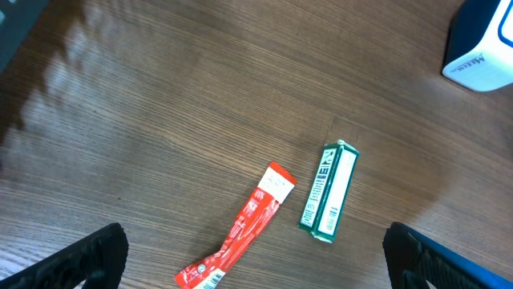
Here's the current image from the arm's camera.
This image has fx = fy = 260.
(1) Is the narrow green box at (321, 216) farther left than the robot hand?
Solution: No.
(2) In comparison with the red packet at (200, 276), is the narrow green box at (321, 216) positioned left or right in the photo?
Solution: Right.
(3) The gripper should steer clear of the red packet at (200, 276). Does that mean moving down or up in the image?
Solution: Up.
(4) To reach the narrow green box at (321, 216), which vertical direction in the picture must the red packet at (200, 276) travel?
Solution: Up.
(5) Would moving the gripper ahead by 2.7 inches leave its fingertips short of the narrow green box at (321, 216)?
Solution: Yes.
